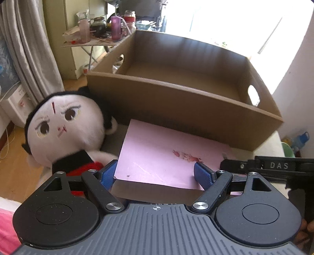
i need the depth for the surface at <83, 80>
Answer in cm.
124.5 cm
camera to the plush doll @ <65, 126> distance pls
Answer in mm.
169 mm
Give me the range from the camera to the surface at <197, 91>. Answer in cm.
21.3 cm
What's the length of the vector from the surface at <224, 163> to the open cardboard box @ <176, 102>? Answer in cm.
11.9 cm
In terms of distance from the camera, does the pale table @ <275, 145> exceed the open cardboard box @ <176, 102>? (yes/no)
yes
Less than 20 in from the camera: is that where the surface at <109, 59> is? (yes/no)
yes
